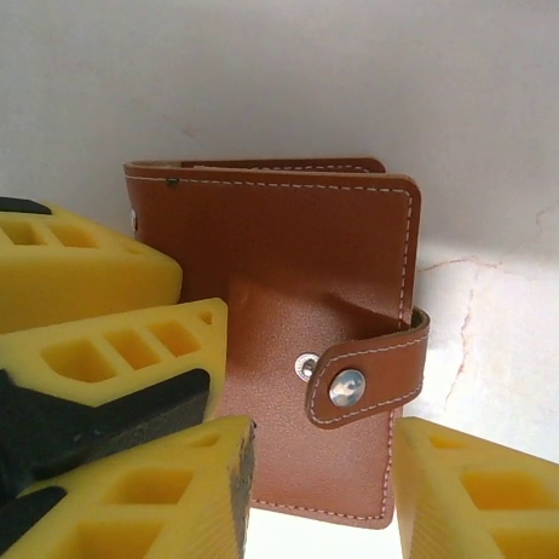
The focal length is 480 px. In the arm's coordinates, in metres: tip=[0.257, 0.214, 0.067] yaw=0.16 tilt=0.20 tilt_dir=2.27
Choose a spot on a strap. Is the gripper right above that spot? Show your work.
Strap: at (387, 359)
Where the gripper would land: (332, 388)
Error right in the image ≈ 0.014 m
Error up in the image ≈ 0.004 m
Image right, in the arm's axes = (cos(yaw), sin(yaw)) = (cos(0.16), sin(0.16)) = (0.987, 0.159)
Image up, in the arm's axes = (-sin(yaw), cos(yaw)) = (-0.159, 0.987)
Move = error right · image right + error up · image up = 0.014 · (0.987, 0.159) + 0.004 · (-0.159, 0.987) = (0.013, 0.006) m
New position = tip + move = (0.257, 0.214) + (0.013, 0.006) = (0.270, 0.220) m
Length of the move = √(0.013² + 0.006²) = 0.014 m
Lined up (within 0.02 m)? 0.014 < 0.02, so yes
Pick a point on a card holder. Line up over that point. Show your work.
Card holder: at (304, 243)
Where the gripper would land: (332, 388)
Error right in the image ≈ -0.008 m
Error up in the image ≈ 0.031 m
Image right, in the arm's axes = (cos(yaw), sin(yaw)) = (cos(0.16), sin(0.16)) = (0.987, 0.159)
Image up, in the arm's axes = (-sin(yaw), cos(yaw)) = (-0.159, 0.987)
Move = error right · image right + error up · image up = -0.008 · (0.987, 0.159) + 0.031 · (-0.159, 0.987) = (-0.013, 0.029) m
New position = tip + move = (0.257, 0.214) + (-0.013, 0.029) = (0.244, 0.243) m
Length of the move = √((-0.013)² + 0.029²) = 0.032 m
Lined up already (within 0.02 m)? 0.032 ≥ 0.02, so no
